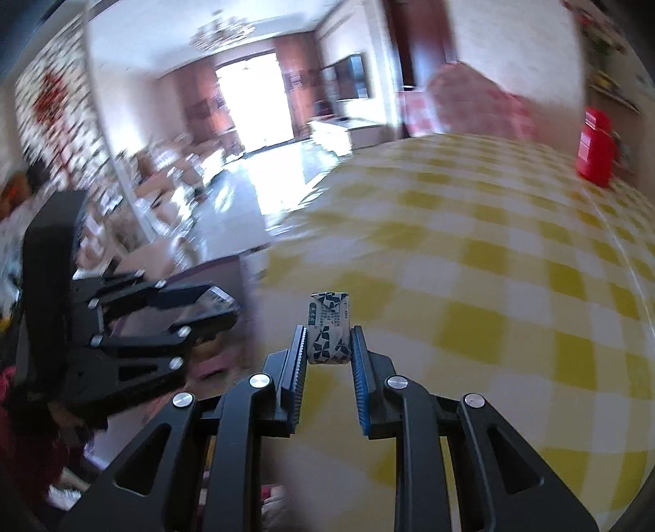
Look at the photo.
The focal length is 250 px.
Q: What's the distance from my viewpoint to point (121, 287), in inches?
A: 6.1
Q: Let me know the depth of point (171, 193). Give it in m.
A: 2.057
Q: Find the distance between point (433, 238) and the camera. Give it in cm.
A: 29.4
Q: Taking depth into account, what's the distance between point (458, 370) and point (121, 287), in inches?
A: 11.0
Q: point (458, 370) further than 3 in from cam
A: yep
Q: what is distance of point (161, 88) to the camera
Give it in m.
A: 3.049
